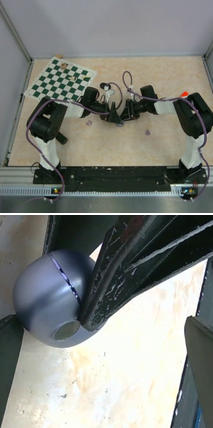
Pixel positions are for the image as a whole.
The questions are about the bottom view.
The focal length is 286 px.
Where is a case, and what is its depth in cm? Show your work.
Position in the image: (47, 304)
Opposite edges: (13, 302), (83, 297)
Apparent size = sqrt((83 - 13)^2 + (302 - 297)^2) = 70 px
Physical size ≈ 3.2 cm
Distance from the camera = focal length * physical size / apparent size = 286 * 3.2 / 70 = 13.1 cm
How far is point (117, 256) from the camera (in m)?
0.11
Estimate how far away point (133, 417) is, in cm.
24.8
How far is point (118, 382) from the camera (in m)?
0.23
